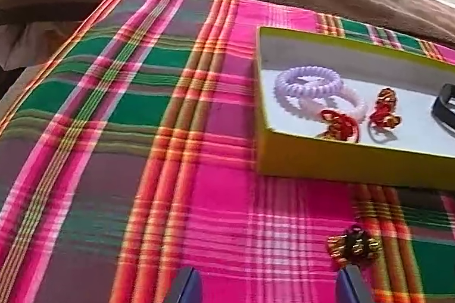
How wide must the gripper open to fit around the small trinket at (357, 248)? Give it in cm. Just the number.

2.5

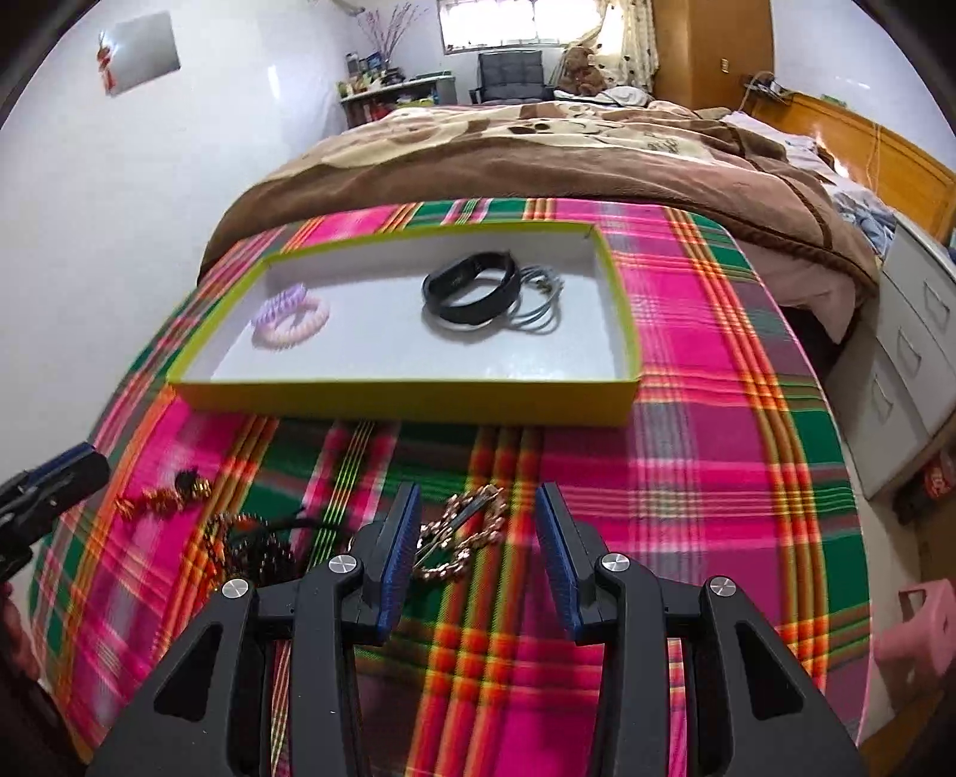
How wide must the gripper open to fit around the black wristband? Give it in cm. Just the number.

5.9

